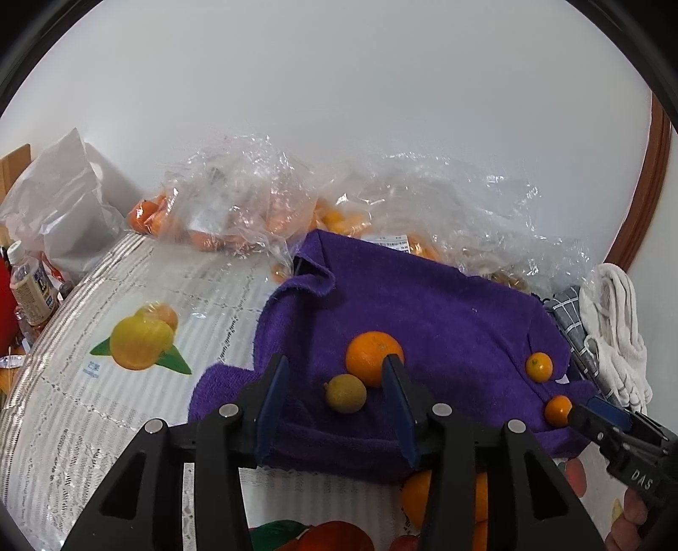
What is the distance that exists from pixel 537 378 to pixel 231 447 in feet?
0.910

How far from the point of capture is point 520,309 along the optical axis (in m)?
0.279

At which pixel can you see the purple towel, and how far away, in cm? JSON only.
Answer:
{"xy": [424, 306], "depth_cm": 26.2}

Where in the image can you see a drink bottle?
(30, 289)

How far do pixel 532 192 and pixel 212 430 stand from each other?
1.320ft

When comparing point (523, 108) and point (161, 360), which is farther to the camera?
point (523, 108)

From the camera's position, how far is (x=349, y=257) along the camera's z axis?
0.865 ft

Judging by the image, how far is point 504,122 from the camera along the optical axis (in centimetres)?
26.3

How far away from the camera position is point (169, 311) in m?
0.178

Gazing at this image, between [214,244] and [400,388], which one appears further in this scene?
[214,244]

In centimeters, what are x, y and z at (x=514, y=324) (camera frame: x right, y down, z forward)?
(22.2, 3.7, 27.0)

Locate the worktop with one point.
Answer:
(106, 407)

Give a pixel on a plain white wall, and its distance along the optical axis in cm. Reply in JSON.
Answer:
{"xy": [340, 85], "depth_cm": 25.6}

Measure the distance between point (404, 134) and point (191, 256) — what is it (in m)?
0.301

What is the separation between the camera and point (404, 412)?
0.077m

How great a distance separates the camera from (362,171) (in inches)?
12.07

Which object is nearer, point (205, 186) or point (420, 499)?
point (420, 499)

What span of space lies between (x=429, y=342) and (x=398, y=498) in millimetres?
137

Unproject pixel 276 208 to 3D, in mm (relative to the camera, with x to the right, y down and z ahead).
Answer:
(-60, -85, 247)

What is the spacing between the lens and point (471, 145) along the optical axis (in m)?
0.294

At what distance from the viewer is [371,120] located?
0.935ft
